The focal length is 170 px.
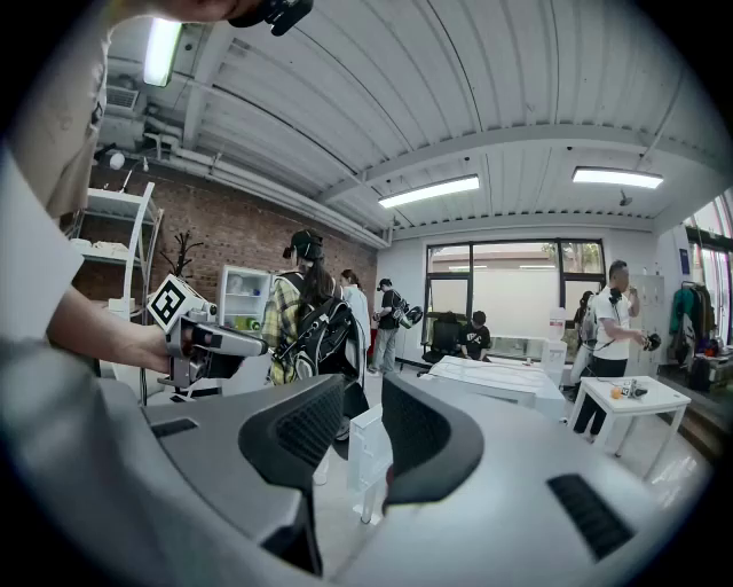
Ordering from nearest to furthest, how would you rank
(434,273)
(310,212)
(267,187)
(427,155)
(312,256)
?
(312,256)
(427,155)
(267,187)
(310,212)
(434,273)

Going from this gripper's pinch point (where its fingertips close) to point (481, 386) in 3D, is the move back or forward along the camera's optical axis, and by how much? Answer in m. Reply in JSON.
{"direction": "forward", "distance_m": 0.358}

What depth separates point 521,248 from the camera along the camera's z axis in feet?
8.622

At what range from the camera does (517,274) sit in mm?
2682

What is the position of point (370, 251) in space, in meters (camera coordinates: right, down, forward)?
(0.072, -0.949, 4.056)

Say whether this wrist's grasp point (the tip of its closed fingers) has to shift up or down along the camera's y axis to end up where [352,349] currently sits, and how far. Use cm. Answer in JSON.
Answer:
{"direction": "down", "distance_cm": 25.1}

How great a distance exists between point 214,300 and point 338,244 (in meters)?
2.255

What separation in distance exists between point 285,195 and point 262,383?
2282mm

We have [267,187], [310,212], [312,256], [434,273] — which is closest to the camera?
[312,256]

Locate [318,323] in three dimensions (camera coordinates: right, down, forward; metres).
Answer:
(-0.202, 0.135, 0.700)

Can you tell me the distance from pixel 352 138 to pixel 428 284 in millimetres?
3062

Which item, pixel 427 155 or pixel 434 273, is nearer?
pixel 427 155

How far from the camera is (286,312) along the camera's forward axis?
72.5cm

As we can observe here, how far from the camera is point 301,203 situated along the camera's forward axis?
217.6 cm

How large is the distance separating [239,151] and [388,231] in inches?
124.26

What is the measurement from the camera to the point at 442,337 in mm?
2852

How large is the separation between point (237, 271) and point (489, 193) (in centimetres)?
336.3

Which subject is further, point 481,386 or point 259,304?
point 259,304

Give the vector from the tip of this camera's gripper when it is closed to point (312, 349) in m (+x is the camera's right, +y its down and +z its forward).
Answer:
(-0.219, 0.183, 0.564)

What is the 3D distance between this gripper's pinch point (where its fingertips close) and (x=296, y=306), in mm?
710

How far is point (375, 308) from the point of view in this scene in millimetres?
4194

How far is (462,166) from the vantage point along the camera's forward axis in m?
1.678

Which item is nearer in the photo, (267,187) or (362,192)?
(267,187)

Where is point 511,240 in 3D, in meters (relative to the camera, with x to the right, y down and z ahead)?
(2.816, -1.005, 2.747)

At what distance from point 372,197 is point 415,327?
2691 mm

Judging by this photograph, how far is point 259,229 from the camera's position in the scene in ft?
6.766

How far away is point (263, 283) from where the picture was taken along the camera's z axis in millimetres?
1744
